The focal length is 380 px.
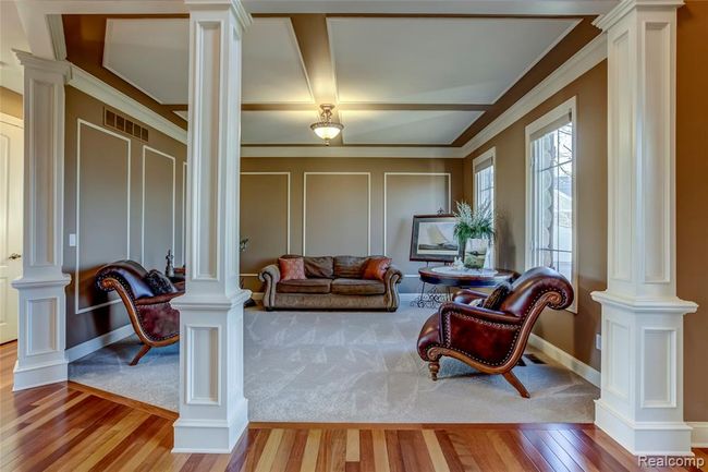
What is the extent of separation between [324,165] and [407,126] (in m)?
2.02

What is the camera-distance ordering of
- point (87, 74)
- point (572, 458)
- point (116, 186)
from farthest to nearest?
1. point (116, 186)
2. point (87, 74)
3. point (572, 458)

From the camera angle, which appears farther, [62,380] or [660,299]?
[62,380]

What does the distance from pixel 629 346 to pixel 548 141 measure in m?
2.49

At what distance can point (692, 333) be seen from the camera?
87.6 inches

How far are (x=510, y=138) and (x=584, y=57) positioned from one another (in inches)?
65.0

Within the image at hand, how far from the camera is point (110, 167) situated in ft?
13.7

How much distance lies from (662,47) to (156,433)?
3811 millimetres

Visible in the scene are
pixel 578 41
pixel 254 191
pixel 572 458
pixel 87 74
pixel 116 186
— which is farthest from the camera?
pixel 254 191

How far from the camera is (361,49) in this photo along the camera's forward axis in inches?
123

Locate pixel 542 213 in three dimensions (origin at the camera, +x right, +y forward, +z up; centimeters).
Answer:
(208, 414, 25)

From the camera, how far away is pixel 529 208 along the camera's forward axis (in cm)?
428

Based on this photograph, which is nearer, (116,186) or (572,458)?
(572,458)

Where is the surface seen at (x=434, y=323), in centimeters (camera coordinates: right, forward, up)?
(68, 319, -74)

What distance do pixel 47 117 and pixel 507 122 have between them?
4.88m

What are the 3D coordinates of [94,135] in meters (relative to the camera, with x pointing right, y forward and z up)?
(-2.70, 3.90, 1.04)

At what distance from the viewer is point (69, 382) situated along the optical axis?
3.12m

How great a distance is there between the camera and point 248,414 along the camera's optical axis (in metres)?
2.54

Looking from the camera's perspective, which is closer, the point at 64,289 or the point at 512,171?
the point at 64,289

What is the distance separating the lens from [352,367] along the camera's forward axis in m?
3.45

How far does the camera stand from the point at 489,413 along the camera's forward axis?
259 cm

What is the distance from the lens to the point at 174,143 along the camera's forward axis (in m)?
5.57

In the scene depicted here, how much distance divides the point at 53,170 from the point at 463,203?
5.42 m
